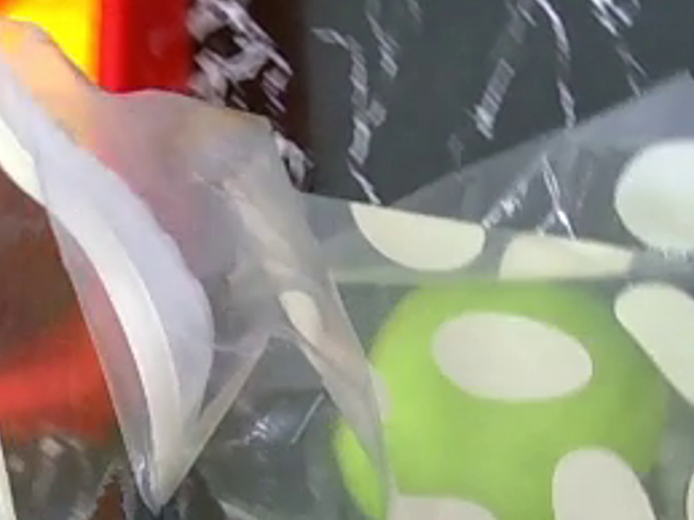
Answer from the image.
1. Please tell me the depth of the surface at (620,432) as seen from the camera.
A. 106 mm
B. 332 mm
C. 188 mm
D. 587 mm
B. 332 mm
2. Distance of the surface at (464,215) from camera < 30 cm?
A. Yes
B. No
B. No
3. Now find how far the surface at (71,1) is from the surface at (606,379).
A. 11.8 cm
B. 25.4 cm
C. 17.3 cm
B. 25.4 cm
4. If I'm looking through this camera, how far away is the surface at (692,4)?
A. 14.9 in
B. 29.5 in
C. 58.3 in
A. 14.9 in
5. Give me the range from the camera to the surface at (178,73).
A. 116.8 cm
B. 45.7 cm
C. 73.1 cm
B. 45.7 cm
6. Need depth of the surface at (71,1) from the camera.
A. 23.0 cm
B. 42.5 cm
B. 42.5 cm
